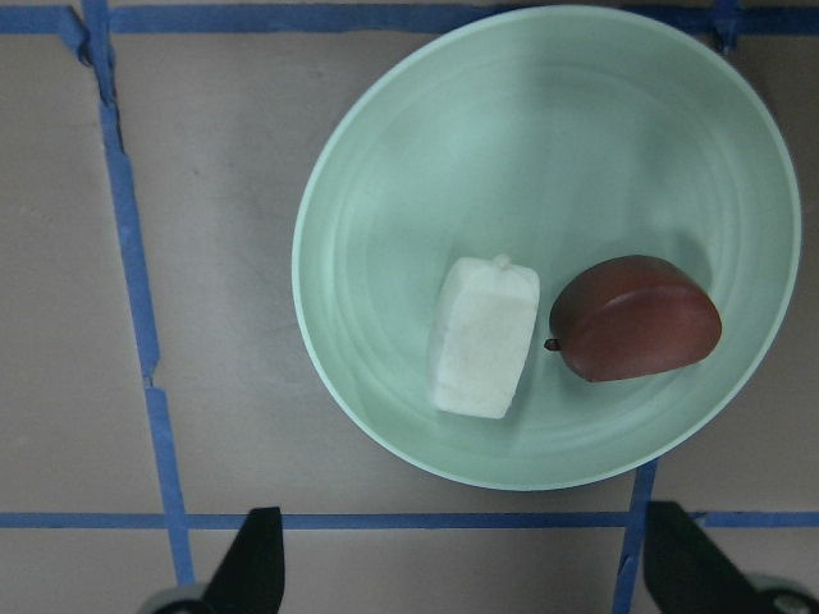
To touch the brown bun at column 636, row 319, the robot must shift its gripper 73 millimetres to the right, 46 millimetres up and 73 millimetres forward.
To be in line with the white bun at column 485, row 335, the fingertips should slide 14 millimetres to the right.
The fingertips would come level with the white bun at column 485, row 335 after a forward move of 67 millimetres.
